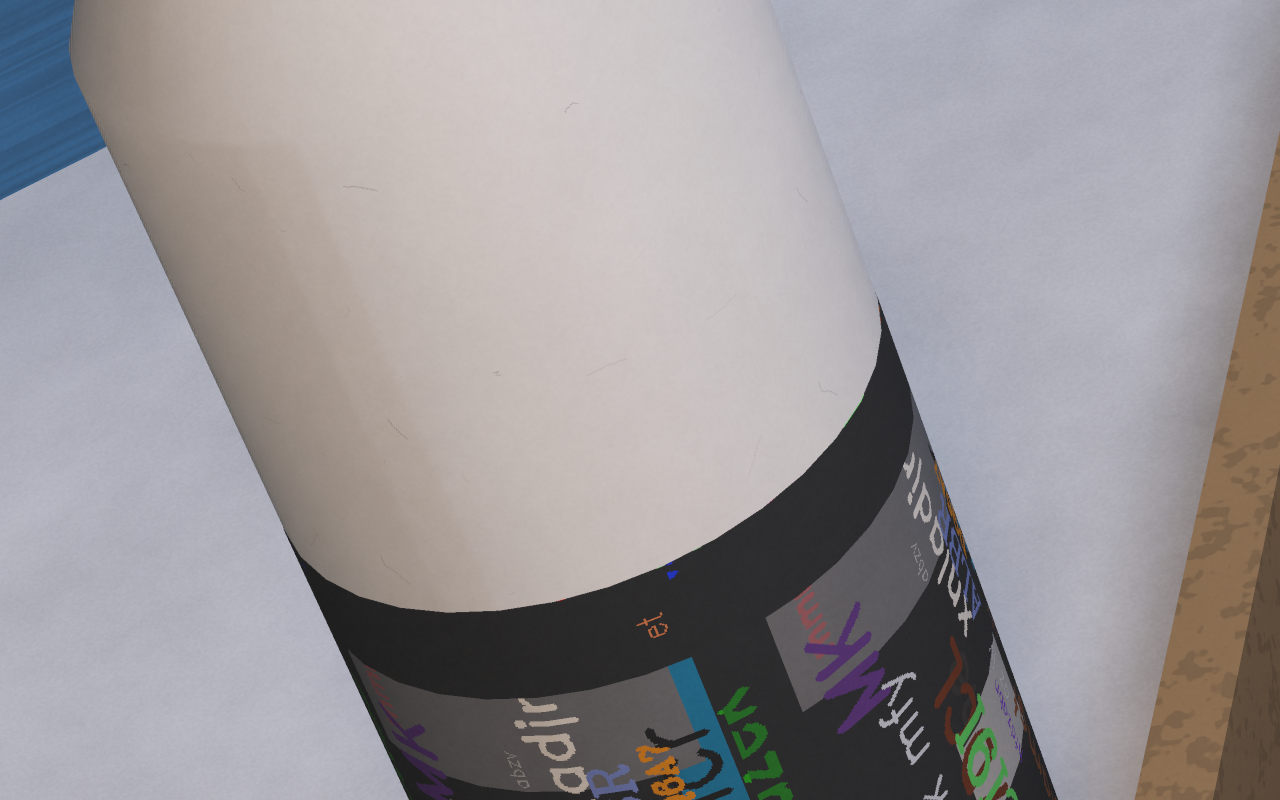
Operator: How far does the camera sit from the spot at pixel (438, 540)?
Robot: That's 24.6 inches.
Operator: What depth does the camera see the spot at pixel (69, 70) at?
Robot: I'd say 42.1 inches.
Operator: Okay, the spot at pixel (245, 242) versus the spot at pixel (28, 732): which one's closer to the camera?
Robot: Going with the spot at pixel (245, 242).
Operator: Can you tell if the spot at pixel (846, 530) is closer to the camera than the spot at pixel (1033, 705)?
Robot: yep
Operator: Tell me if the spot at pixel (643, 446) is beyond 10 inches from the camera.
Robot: yep
